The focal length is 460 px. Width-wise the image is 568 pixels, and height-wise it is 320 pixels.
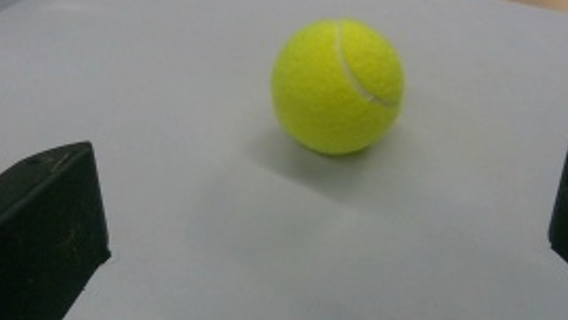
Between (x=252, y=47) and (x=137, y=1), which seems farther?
(x=137, y=1)

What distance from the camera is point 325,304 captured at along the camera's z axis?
177mm

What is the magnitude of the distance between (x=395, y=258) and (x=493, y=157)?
0.083 meters

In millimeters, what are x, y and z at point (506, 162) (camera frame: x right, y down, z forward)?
(112, 1, 226)

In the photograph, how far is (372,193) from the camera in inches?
8.52

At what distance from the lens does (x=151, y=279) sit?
7.51 inches

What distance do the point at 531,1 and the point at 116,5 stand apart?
34.8 centimetres

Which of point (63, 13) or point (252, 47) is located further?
point (63, 13)

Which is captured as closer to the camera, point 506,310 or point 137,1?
point 506,310

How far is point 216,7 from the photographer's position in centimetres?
36.1

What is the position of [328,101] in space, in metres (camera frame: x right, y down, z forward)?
(0.020, -0.026, 0.202)

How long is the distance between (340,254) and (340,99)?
0.221 feet

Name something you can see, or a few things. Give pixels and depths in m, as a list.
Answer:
- ball [336,88]: 0.200 m

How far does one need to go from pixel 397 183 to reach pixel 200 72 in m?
0.152

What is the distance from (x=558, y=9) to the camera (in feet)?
1.220

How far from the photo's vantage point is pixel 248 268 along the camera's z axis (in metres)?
0.191

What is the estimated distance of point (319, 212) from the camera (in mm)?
210

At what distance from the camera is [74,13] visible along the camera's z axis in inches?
14.38
